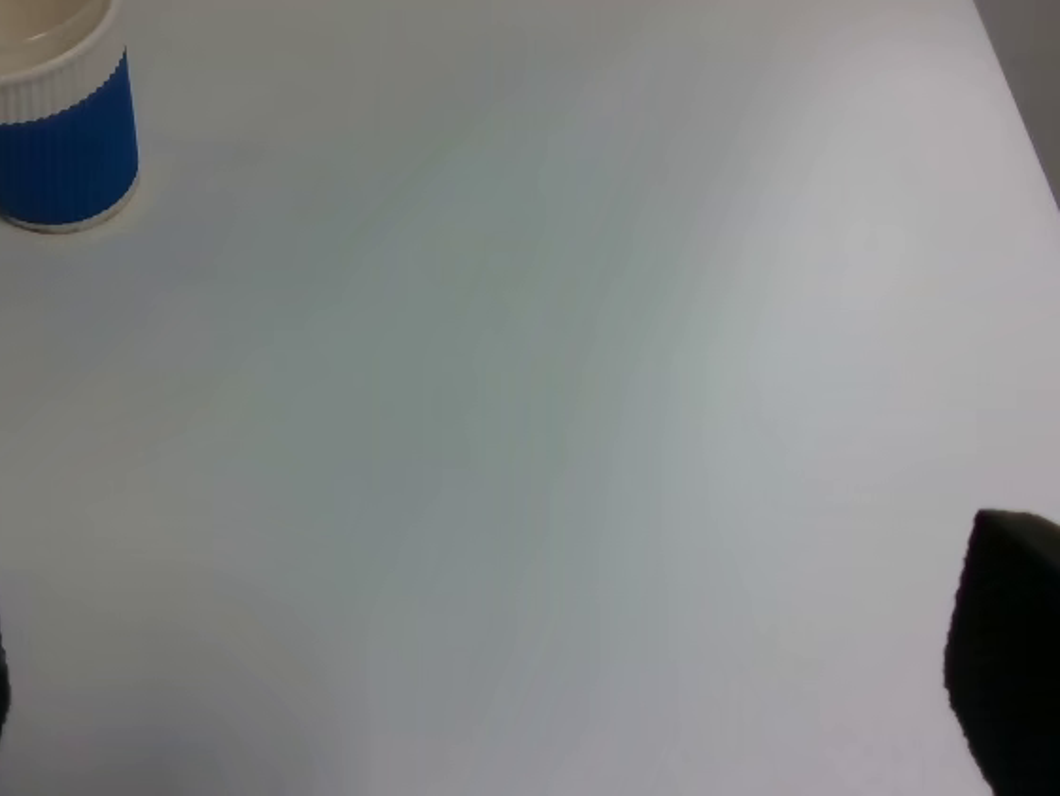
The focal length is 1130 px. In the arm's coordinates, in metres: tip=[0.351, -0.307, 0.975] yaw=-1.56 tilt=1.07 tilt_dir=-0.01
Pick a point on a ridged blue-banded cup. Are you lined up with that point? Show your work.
Ridged blue-banded cup: at (27, 78)
Going straight down, the gripper lands: below the picture
Error right in the picture ≈ -0.132 m
Error up in the picture ≈ 0.245 m
Picture right, in the arm's axes = (cos(yaw), sin(yaw)) = (cos(-1.56), sin(-1.56)) = (0.011, -1.000)
Picture up, in the arm's axes = (-sin(yaw), cos(yaw)) = (1.000, 0.011)
Move = error right · picture right + error up · picture up = -0.132 · (0.011, -1.000) + 0.245 · (1.000, 0.011) = (0.244, 0.135) m
Target = tip + move = (0.351, -0.307) + (0.244, 0.135) = (0.595, -0.172) m
Length of the move = √(0.244² + 0.135²) = 0.279 m
Lined up (within 0.02 m)? 0.279 ≥ 0.02, so no
